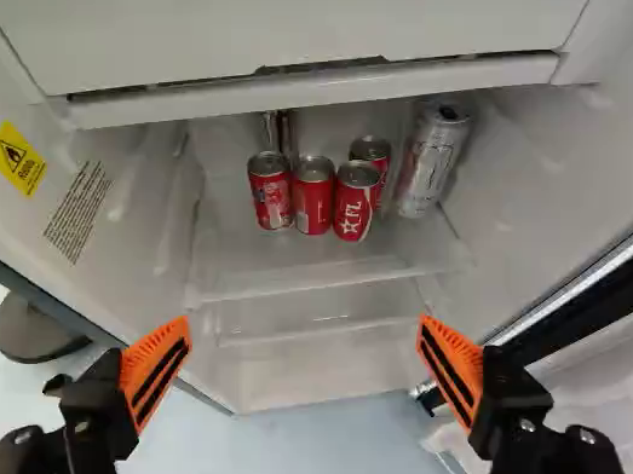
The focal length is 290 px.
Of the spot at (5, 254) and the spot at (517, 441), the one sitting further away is the spot at (5, 254).
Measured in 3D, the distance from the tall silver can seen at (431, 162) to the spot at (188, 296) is 357 millimeters.
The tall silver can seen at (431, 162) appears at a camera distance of 381 millimeters.
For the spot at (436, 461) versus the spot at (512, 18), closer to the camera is the spot at (512, 18).
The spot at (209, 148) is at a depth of 500 millimeters.
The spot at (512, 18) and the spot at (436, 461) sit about 691 millimeters from each other.
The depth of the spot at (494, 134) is 345 millimeters.
